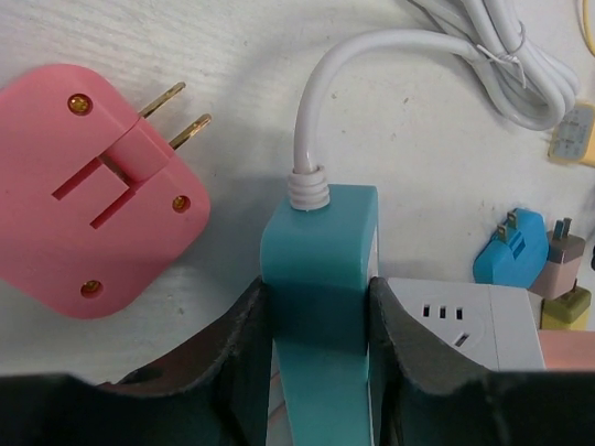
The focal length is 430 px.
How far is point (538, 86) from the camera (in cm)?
23.0
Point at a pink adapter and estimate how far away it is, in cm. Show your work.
Location: (97, 204)
Edges: (99, 75), (99, 316)
Apparent size = 316 − 75 = 241 px
Actual size ≈ 7.1 cm
Depth = focal length × actual size / apparent size = 430 × 7.1 / 241 = 12.7 cm
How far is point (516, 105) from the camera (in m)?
0.248
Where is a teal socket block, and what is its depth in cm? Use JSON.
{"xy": [317, 253], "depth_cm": 12.7}
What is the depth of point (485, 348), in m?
0.149
